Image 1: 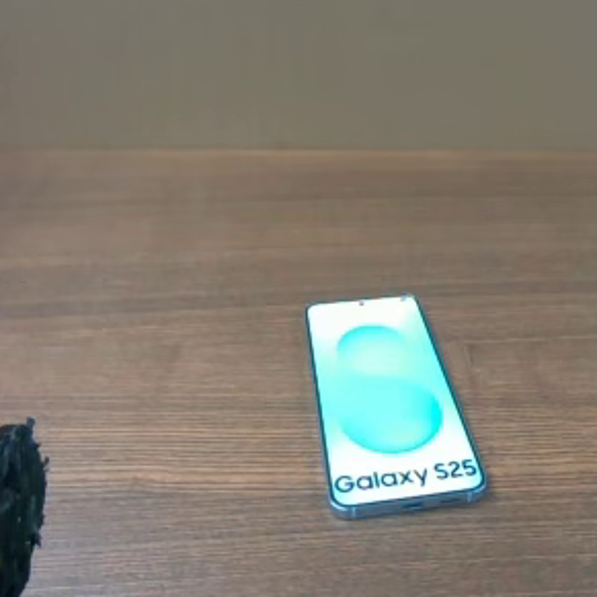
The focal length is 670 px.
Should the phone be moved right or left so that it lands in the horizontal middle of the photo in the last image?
left
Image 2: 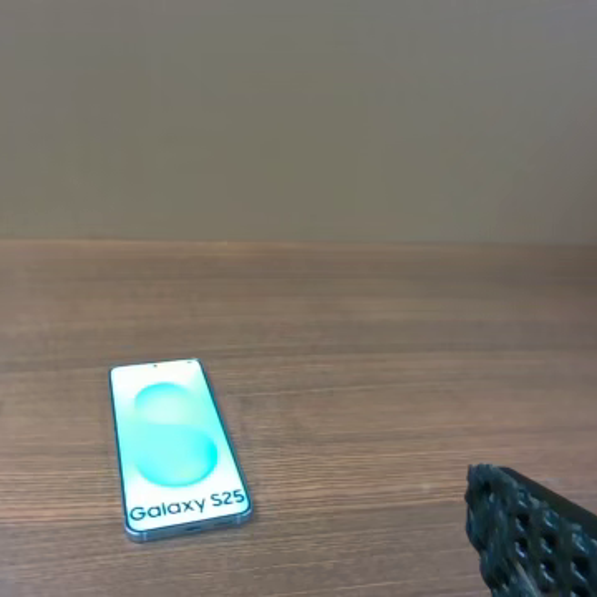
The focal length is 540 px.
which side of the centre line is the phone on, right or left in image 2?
left
